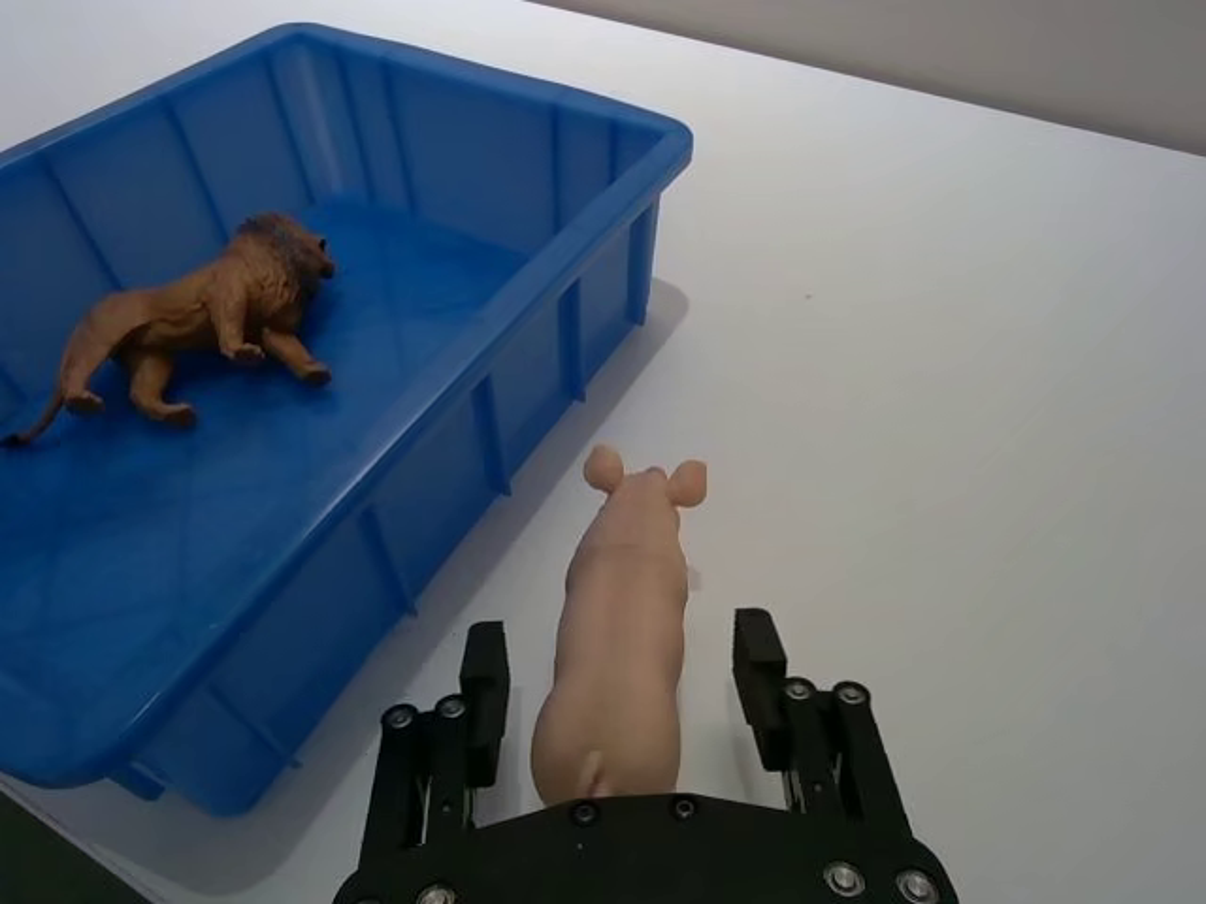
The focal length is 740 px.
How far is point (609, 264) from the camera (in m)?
0.242
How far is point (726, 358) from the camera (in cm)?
28.7
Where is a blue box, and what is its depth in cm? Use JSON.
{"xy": [564, 115], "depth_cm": 26.1}
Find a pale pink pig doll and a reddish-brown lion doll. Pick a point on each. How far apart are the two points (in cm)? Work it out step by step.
Pale pink pig doll: at (622, 620), depth: about 15.3 cm
Reddish-brown lion doll: at (187, 332), depth: about 24.6 cm
Difference in the image plane: about 16.1 cm
Depth difference = 24.6 - 15.3 = 9.3 cm
Total distance = sqrt(difference in the image plane^2 + depth difference^2) = sqrt(16.1^2 + 9.3^2) = 18.6 cm
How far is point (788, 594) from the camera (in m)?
0.221
